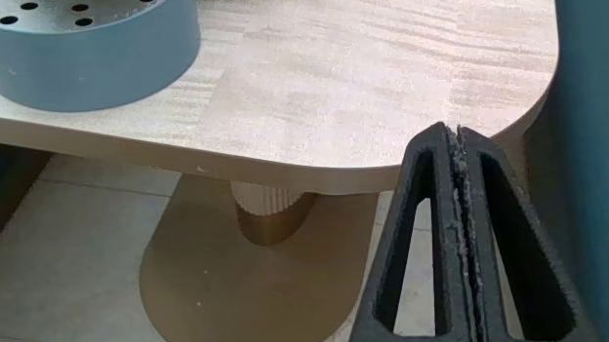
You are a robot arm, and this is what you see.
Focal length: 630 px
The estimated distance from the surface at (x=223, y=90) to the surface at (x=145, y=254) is 85.5 cm.
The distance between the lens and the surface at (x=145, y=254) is 116.0 cm.
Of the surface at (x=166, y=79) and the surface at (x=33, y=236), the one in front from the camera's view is the surface at (x=166, y=79).
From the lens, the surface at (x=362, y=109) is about 34.8 cm away.
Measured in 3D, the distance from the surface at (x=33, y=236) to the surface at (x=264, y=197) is 43.5 cm.
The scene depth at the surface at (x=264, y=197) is 108.8 cm.
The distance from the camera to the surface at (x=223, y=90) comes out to 35.9 cm.
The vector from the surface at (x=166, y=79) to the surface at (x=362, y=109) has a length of 10.8 cm.
